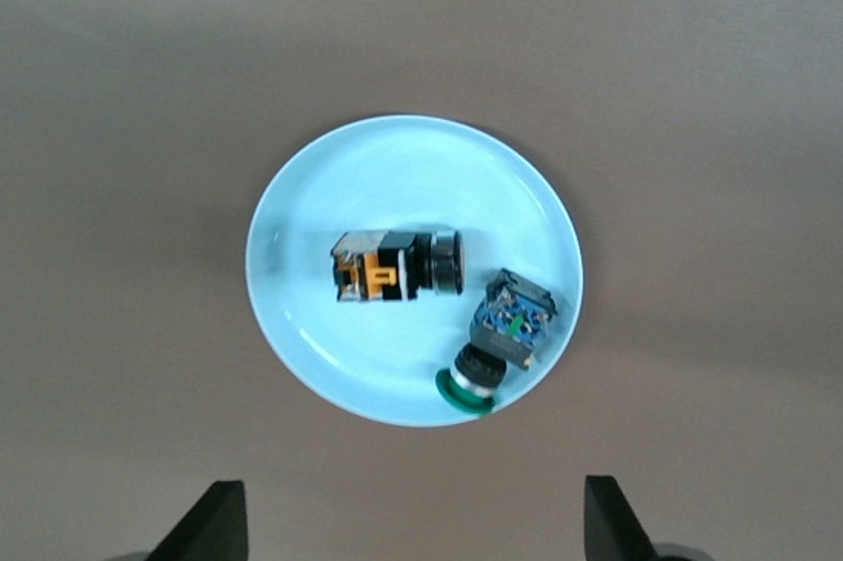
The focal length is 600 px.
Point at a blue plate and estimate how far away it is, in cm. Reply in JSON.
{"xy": [425, 174], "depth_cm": 32.1}
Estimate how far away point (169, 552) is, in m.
0.116
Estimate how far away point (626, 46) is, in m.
0.292
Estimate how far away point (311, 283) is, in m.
0.348
